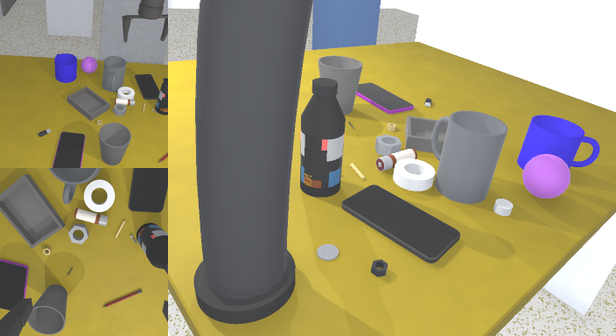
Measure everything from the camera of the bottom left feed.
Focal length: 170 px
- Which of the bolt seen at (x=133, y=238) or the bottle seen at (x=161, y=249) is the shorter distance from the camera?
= bottle
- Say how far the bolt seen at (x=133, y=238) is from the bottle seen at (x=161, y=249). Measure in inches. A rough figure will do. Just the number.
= 5
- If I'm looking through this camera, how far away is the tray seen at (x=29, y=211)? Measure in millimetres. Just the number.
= 370
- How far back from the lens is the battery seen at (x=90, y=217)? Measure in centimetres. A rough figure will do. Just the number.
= 34
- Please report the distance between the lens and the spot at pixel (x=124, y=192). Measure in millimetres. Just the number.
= 339
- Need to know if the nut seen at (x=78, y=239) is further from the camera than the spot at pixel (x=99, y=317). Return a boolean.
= false
